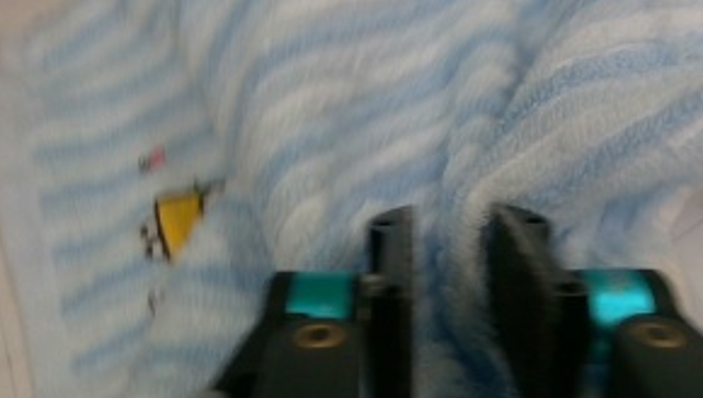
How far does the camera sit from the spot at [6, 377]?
Around 15.7 cm.
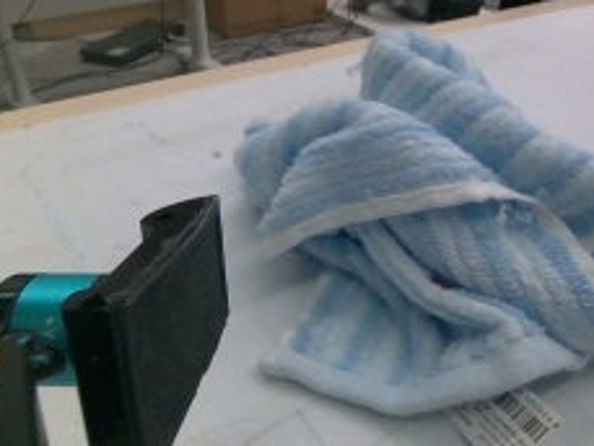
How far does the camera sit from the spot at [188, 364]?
Around 8.7 cm.
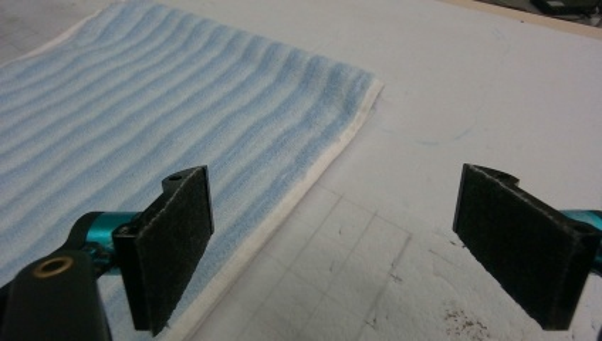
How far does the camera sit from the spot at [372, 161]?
Around 18.2 cm.
